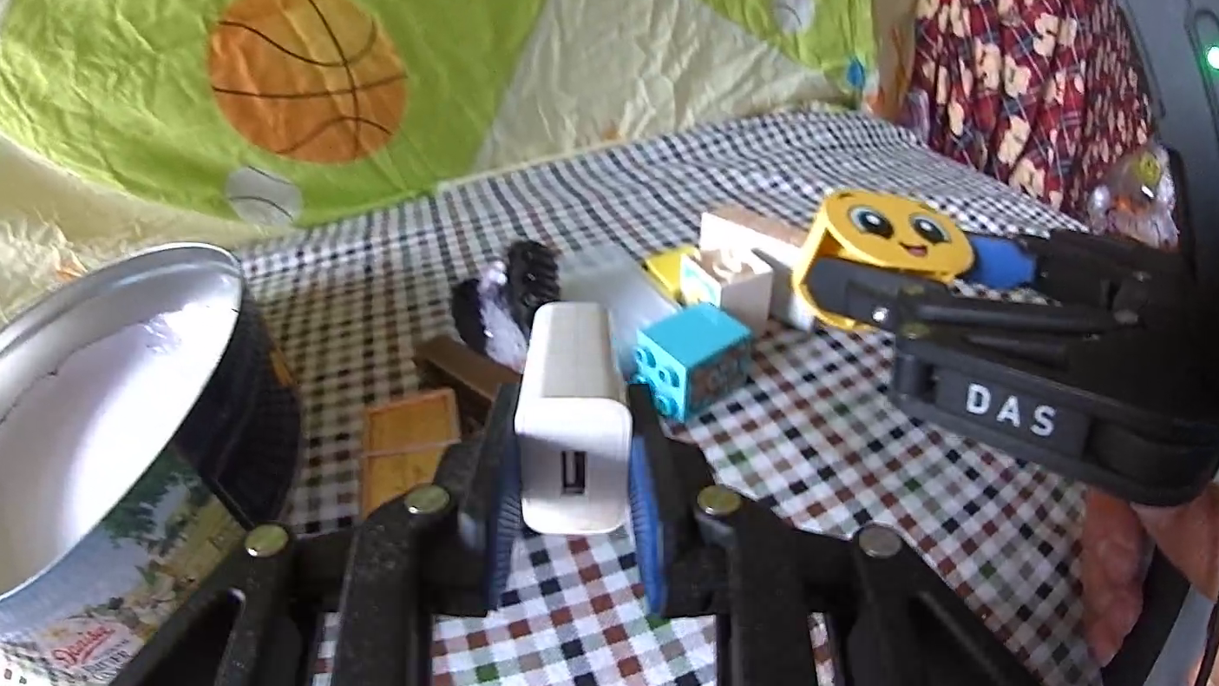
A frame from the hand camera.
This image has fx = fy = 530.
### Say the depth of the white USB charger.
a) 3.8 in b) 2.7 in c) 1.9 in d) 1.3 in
a

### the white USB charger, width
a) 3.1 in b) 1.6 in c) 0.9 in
c

